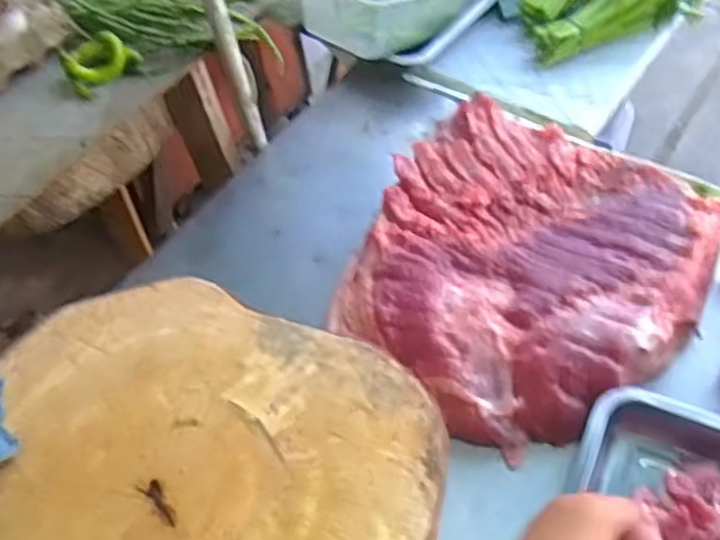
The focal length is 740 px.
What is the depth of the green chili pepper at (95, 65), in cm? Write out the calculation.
Opposite edges: (72, 89), (141, 55)
Actual size ~ 8.3 cm
Size in pixels = sqrt((141 - 72)**2 + (89 - 55)**2) = 77 px
Distance from the camera = focal length * actual size / size in pixels = 740 * 8.3 / 77 = 79.8 cm
